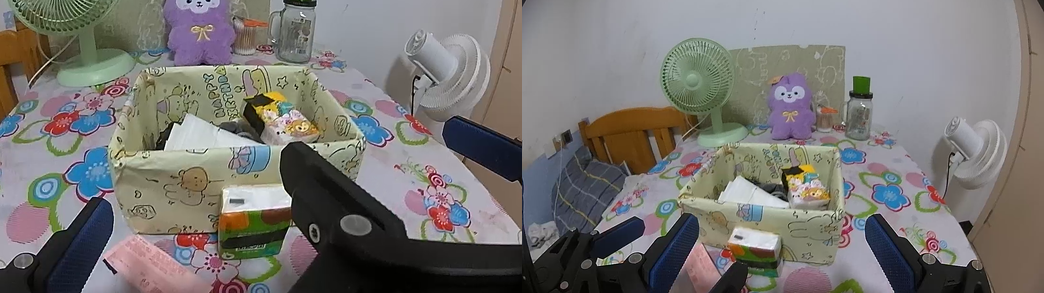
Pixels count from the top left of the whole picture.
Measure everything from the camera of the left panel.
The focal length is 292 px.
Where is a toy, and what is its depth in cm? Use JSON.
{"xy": [200, 20], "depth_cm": 55.1}
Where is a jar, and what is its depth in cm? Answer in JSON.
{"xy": [296, 35], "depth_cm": 57.6}
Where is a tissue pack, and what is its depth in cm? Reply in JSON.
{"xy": [254, 225], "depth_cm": 19.1}
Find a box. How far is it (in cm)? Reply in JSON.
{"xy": [175, 185], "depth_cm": 20.2}
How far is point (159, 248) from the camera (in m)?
0.23
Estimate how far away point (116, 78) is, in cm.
53.3
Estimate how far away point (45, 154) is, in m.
0.33
